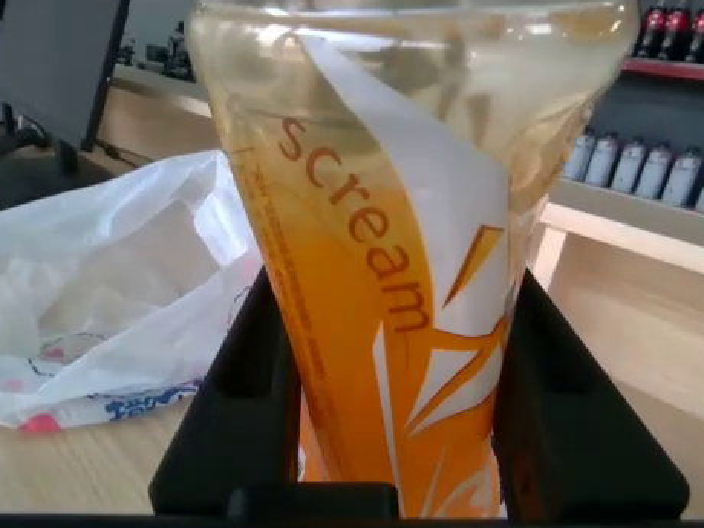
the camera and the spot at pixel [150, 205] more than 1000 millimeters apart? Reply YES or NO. NO
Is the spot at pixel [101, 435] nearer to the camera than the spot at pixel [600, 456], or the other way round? spot at pixel [600, 456]
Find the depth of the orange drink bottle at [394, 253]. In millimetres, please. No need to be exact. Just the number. 68
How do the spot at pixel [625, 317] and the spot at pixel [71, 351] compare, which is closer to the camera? spot at pixel [71, 351]
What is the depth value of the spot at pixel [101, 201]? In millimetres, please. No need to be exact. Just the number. 470
